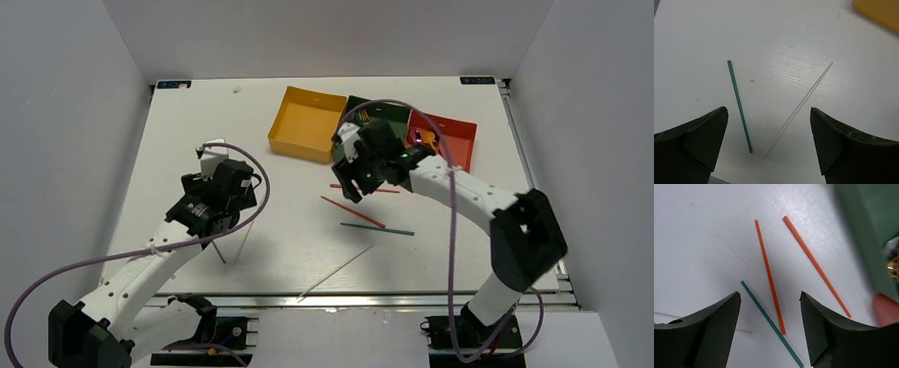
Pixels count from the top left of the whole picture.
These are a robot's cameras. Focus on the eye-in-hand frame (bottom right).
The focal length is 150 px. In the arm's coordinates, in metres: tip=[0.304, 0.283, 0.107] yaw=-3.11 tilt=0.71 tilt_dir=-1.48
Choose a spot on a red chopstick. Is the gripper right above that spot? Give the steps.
Red chopstick: pixel (769, 276)
Going straight down, the gripper lands at: (775, 278)
Offset right in the picture ≈ -0.011 m
Offset up in the picture ≈ 0.004 m
Picture right, in the arm's axes = (cos(yaw), sin(yaw)) = (cos(-3.11), sin(-3.11)) = (-1.000, -0.032)
Picture up, in the arm's axes = (-sin(yaw), cos(yaw)) = (0.032, -1.000)
Move = offset right × picture right + offset up × picture up = -0.011 × (-1.000, -0.032) + 0.004 × (0.032, -1.000) = (0.011, -0.004) m
New position = tip + move = (0.304, 0.283) + (0.011, -0.004) = (0.315, 0.279) m
Length of the move = √(0.011² + (-0.004)²) = 0.012 m
Lined up (within 0.02 m)? 0.012 < 0.02, so yes
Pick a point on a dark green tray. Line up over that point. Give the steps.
Dark green tray: pixel (868, 233)
Going straight down, the gripper lands at: (775, 278)
Offset right in the picture ≈ 0.112 m
Offset up in the picture ≈ 0.063 m
Picture right, in the arm's axes = (cos(yaw), sin(yaw)) = (cos(-3.11), sin(-3.11)) = (-1.000, -0.032)
Picture up, in the arm's axes = (-sin(yaw), cos(yaw)) = (0.032, -1.000)
Move = offset right × picture right + offset up × picture up = 0.112 × (-1.000, -0.032) + 0.063 × (0.032, -1.000) = (-0.110, -0.067) m
New position = tip + move = (0.304, 0.283) + (-0.110, -0.067) = (0.194, 0.216) m
Length of the move = √((-0.110)² + (-0.067)²) = 0.129 m
Lined up already (within 0.02 m)? 0.129 ≥ 0.02, so no
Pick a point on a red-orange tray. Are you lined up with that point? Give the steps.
Red-orange tray: pixel (885, 308)
Going straight down, the gripper lands at: (775, 278)
Offset right in the picture ≈ 0.153 m
Offset up in the picture ≈ -0.034 m
Picture right, in the arm's axes = (cos(yaw), sin(yaw)) = (cos(-3.11), sin(-3.11)) = (-1.000, -0.032)
Picture up, in the arm's axes = (-sin(yaw), cos(yaw)) = (0.032, -1.000)
Move = offset right × picture right + offset up × picture up = 0.153 × (-1.000, -0.032) + (-0.034) × (0.032, -1.000) = (-0.154, 0.029) m
New position = tip + move = (0.304, 0.283) + (-0.154, 0.029) = (0.150, 0.312) m
Length of the move = √((-0.154)² + 0.029²) = 0.157 m
Lined up (within 0.02 m)? 0.157 ≥ 0.02, so no
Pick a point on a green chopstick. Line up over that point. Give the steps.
Green chopstick: pixel (770, 323)
Going straight down, the gripper lands at: (775, 278)
Offset right in the picture ≈ -0.008 m
Offset up in the picture ≈ -0.079 m
Picture right, in the arm's axes = (cos(yaw), sin(yaw)) = (cos(-3.11), sin(-3.11)) = (-1.000, -0.032)
Picture up, in the arm's axes = (-sin(yaw), cos(yaw)) = (0.032, -1.000)
Move = offset right × picture right + offset up × picture up = -0.008 × (-1.000, -0.032) + (-0.079) × (0.032, -1.000) = (0.005, 0.079) m
New position = tip + move = (0.304, 0.283) + (0.005, 0.079) = (0.309, 0.362) m
Length of the move = √(0.005² + 0.079²) = 0.079 m
Lined up already (within 0.02 m)? 0.079 ≥ 0.02, so no
